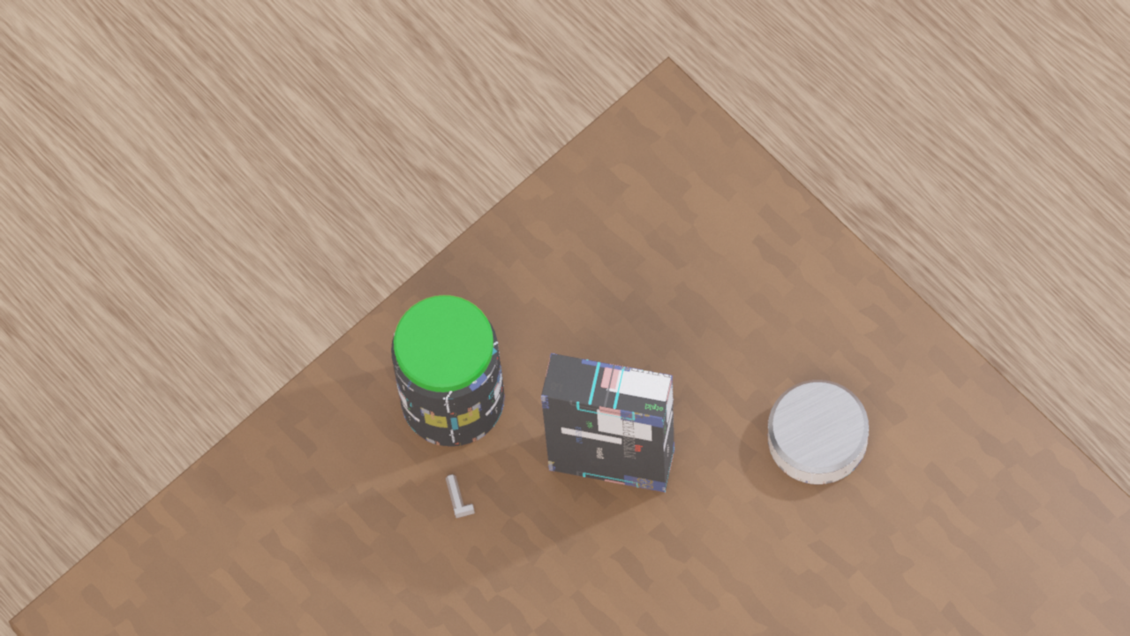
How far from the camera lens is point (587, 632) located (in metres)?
3.55

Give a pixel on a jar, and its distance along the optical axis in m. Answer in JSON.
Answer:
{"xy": [448, 371], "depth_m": 3.494}

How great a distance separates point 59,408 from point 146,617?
1018 mm

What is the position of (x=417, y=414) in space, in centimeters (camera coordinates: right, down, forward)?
(-12.5, 8.2, 356.4)

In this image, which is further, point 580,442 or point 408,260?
point 408,260

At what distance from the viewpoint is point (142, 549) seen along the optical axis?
359.1 centimetres

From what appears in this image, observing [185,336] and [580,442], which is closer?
[580,442]

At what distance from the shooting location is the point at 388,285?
459.6cm

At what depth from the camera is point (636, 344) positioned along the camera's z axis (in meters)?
3.65

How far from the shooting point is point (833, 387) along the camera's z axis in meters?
3.59

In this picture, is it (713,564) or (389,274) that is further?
(389,274)

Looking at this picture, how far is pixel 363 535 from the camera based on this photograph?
3.59 m

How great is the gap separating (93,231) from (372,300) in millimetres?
320

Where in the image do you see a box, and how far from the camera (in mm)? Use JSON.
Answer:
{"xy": [608, 421], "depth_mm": 3464}

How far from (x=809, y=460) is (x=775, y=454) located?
0.109ft

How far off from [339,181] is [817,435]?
1195 millimetres

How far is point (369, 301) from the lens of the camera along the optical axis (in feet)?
15.06

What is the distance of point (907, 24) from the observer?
469.4cm

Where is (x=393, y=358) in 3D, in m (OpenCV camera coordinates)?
(-0.143, 0.033, 3.520)
